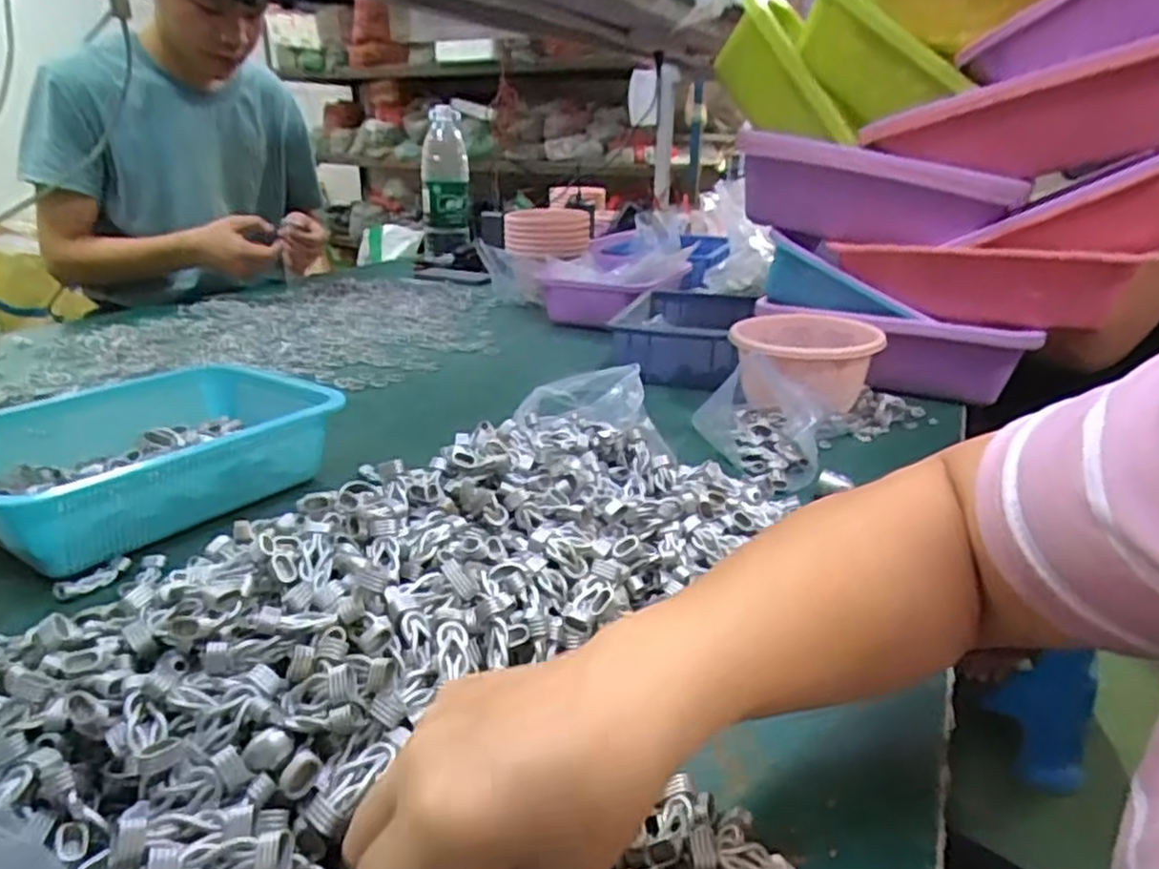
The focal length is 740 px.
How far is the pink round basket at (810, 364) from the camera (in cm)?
74.8
